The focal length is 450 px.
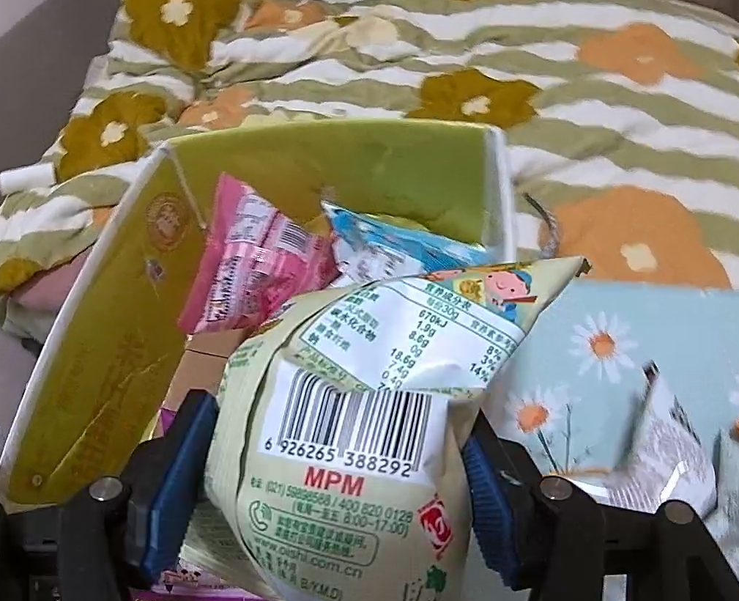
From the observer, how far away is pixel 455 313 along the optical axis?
106 millimetres

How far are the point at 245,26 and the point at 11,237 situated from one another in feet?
2.377

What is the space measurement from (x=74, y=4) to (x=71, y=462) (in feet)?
4.599

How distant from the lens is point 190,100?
94.4 cm

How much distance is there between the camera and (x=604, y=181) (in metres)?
0.574

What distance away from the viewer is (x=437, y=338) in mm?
103

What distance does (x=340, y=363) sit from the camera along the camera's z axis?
0.333ft

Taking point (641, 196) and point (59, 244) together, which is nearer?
point (641, 196)

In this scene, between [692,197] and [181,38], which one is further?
[181,38]

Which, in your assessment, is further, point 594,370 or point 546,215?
point 546,215

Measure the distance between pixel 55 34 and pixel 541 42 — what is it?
1.283 m

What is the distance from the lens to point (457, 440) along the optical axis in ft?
0.311

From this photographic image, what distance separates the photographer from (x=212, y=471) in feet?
0.300

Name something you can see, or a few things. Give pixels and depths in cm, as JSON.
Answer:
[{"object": "daisy cloth", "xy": [591, 341], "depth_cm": 29.0}, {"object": "pale green packet", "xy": [364, 443], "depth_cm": 8.6}]

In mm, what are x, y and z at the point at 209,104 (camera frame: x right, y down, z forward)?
(-360, -448, 913)

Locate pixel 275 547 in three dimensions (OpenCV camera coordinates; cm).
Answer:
(-1.8, 5.1, 8.0)

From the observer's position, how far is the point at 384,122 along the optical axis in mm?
271

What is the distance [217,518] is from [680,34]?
44.13 inches
